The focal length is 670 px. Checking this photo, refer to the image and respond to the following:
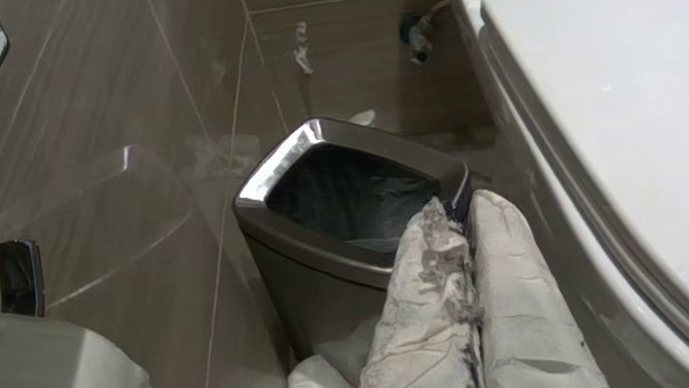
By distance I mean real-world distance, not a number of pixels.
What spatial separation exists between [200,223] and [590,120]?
36.3 centimetres

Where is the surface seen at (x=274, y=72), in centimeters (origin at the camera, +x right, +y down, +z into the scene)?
(-11.1, -19.8, 113.8)

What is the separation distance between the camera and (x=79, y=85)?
0.45 meters

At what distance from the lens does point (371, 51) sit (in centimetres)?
110.8

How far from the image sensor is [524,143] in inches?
21.08

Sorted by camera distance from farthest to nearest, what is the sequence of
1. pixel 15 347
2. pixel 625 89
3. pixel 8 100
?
pixel 625 89, pixel 8 100, pixel 15 347

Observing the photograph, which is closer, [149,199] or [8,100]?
[8,100]

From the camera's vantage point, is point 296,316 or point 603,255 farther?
point 296,316

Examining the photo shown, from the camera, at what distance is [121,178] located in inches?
19.31

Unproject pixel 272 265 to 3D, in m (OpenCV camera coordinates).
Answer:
(-0.075, 0.077, 0.718)

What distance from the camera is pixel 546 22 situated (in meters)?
0.57

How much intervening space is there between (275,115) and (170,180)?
0.57 meters

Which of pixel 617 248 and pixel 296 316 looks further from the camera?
pixel 296 316

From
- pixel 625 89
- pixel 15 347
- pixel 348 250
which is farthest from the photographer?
pixel 348 250

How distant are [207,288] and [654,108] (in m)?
0.41

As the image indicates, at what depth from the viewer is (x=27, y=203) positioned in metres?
0.37

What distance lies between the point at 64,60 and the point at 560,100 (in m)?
0.34

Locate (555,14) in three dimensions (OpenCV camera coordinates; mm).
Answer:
(186, -155, 579)

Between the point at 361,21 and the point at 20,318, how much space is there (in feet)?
2.97

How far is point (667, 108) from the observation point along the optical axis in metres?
0.47

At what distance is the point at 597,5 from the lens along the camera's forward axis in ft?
1.90

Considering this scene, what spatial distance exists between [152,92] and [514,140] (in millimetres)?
310

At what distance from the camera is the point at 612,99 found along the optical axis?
0.49 meters
